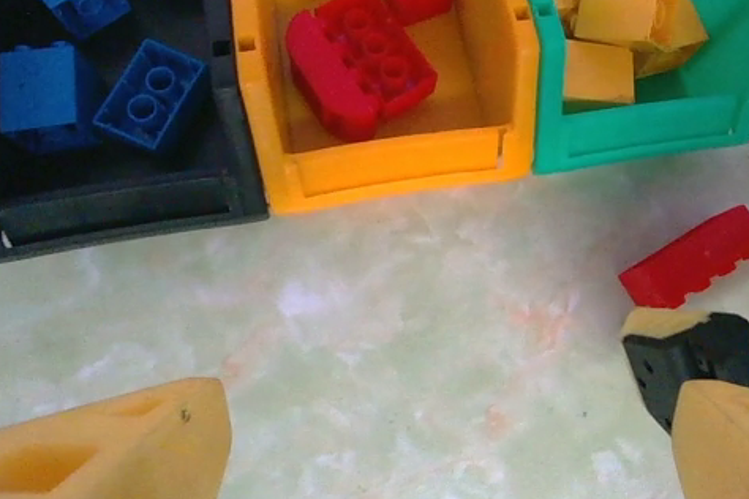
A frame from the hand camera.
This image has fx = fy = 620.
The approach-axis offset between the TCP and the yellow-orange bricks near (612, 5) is 23 cm.
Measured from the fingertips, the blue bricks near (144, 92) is 26 cm away.
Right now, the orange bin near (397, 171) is 19 cm from the gripper tips.
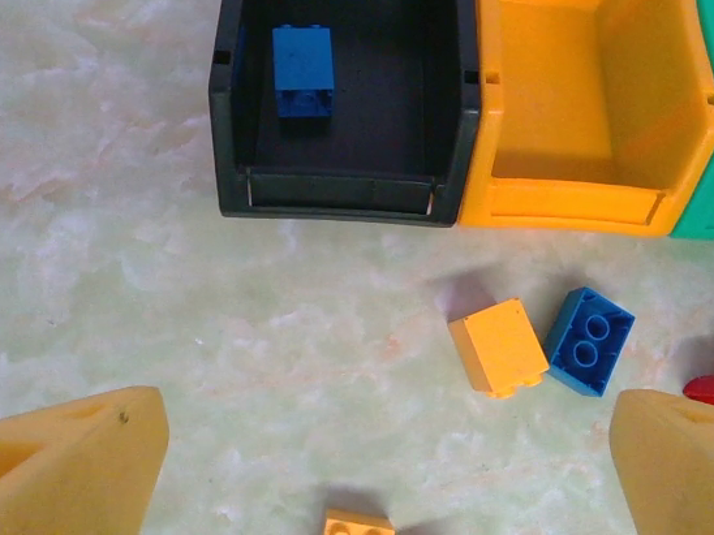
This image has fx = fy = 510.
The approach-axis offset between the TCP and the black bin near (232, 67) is 16 cm.
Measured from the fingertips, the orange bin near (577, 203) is 20 cm away.
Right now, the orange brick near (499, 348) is 17 cm from the gripper tips.
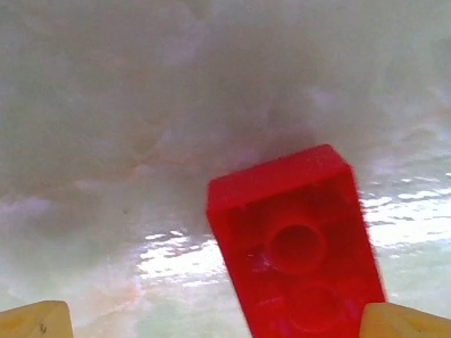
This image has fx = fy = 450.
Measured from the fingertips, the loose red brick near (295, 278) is 2 cm away.
